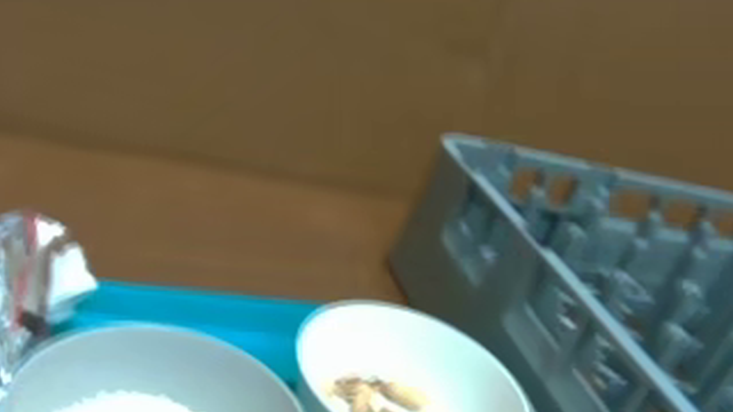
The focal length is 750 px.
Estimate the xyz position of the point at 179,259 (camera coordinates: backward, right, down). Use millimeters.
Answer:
(-479, -122, 35)

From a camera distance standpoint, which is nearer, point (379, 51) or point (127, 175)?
point (127, 175)

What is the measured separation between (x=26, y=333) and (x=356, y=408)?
0.170 m

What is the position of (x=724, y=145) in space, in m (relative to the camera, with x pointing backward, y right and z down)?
(-0.787, 0.363, -0.060)

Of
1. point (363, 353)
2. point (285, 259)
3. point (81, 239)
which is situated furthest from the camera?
point (285, 259)

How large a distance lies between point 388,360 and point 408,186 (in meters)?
0.308

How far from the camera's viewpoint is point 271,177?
64.6 cm

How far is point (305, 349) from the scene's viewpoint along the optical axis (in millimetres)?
366

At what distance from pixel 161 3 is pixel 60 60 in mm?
88

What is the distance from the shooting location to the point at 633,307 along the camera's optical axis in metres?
0.601

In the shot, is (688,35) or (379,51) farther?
(688,35)

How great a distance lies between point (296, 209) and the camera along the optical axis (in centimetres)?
60.5

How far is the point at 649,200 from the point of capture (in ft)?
2.139

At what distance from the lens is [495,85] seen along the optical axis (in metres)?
0.678

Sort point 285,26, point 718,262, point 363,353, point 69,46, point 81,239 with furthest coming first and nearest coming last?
point 718,262
point 285,26
point 69,46
point 81,239
point 363,353

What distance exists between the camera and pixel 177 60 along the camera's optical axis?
0.586 metres

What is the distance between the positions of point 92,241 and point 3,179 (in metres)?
0.093

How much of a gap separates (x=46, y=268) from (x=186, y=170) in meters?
0.289

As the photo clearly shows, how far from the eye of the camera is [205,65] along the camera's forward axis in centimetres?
59.4

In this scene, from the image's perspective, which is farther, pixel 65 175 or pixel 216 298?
pixel 65 175

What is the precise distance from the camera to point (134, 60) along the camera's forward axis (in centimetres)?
57.7

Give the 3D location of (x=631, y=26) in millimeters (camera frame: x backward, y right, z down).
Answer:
(-690, 233, -158)

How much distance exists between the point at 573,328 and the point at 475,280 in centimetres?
9.6
